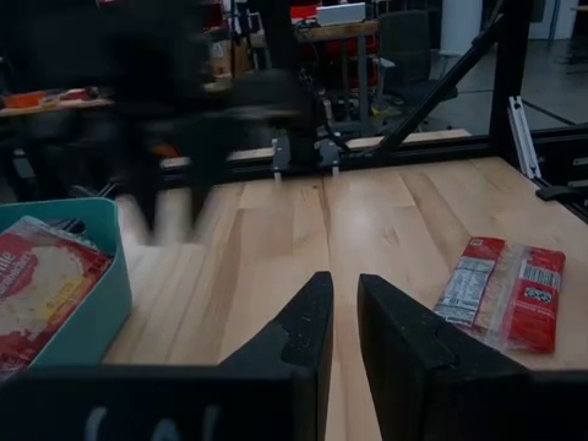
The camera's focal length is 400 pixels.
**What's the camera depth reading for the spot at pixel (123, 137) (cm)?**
27.5

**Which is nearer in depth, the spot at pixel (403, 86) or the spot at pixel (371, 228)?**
spot at pixel (371, 228)

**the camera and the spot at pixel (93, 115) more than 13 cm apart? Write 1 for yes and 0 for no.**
1

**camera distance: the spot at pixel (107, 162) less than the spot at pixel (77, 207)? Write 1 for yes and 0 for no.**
1

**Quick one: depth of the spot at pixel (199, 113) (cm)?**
26.2

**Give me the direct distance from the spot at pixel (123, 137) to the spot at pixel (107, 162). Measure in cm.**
2.0

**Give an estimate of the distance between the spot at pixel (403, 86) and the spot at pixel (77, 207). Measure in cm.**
325.6

